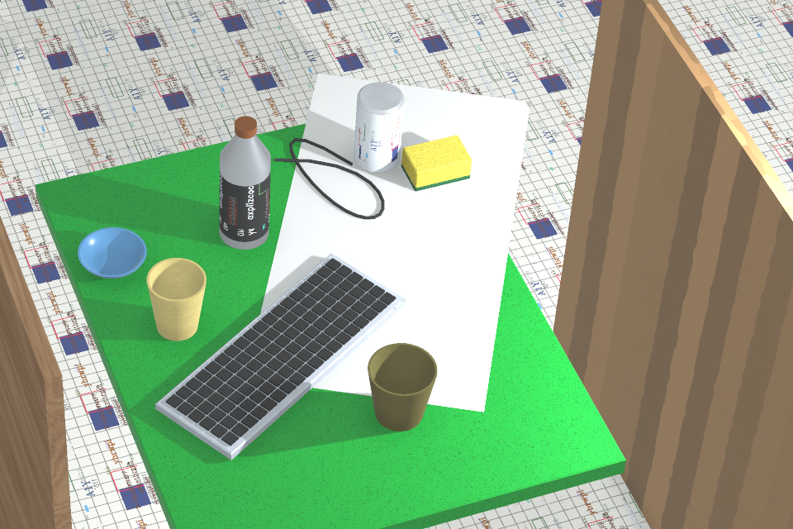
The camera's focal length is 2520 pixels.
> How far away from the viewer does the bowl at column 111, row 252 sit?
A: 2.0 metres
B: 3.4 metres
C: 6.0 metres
B
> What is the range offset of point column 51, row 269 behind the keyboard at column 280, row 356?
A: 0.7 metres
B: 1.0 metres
B
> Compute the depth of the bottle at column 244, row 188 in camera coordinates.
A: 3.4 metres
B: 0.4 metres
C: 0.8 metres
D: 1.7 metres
A
